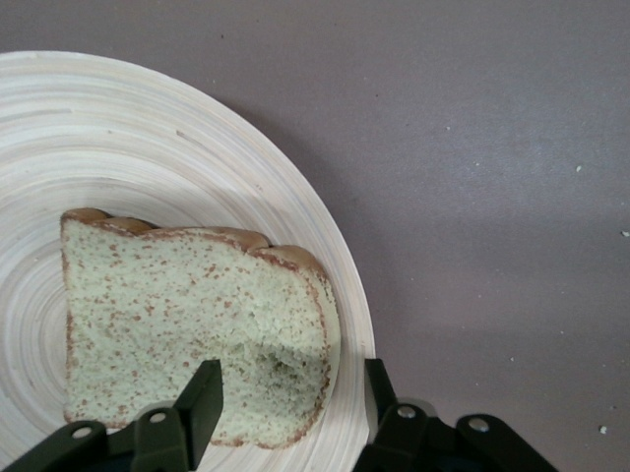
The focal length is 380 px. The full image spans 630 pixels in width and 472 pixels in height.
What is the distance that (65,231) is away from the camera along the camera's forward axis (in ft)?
0.609

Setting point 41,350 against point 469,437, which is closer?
point 469,437

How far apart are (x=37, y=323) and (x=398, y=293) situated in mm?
202

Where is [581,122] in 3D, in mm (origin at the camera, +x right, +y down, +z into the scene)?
(142, -62, 202)

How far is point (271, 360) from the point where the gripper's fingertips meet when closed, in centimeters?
1.9

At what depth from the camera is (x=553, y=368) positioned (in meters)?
0.219

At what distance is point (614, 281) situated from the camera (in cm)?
21.2

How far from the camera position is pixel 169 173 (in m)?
0.189

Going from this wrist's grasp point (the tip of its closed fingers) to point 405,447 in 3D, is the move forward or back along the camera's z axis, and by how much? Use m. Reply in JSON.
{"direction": "back", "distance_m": 0.070}

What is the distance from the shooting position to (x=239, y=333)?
0.181 m

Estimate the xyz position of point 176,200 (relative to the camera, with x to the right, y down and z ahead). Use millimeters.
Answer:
(-72, -19, 195)

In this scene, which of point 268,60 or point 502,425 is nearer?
point 502,425

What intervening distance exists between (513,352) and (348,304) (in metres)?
0.111

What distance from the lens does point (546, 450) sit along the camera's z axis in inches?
8.89

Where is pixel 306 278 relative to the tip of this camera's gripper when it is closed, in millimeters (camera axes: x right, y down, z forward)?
(6, -42, 3)

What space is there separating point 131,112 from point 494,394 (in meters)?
0.248

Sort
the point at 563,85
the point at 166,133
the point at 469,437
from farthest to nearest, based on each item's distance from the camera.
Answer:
the point at 563,85, the point at 166,133, the point at 469,437

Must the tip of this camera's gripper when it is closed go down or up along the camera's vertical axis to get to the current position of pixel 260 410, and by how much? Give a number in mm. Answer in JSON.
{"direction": "down", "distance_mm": 24}

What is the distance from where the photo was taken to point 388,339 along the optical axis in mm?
221

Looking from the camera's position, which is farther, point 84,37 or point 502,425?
point 84,37

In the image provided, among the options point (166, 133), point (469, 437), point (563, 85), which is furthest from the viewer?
point (563, 85)

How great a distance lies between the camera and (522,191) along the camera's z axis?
0.208 m

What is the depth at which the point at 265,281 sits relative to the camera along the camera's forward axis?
173 mm

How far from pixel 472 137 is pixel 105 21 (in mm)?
208

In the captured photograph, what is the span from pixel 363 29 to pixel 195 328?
176 millimetres

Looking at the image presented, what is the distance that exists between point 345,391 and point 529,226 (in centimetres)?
13.4

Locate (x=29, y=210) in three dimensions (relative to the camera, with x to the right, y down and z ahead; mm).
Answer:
(-150, -14, 196)
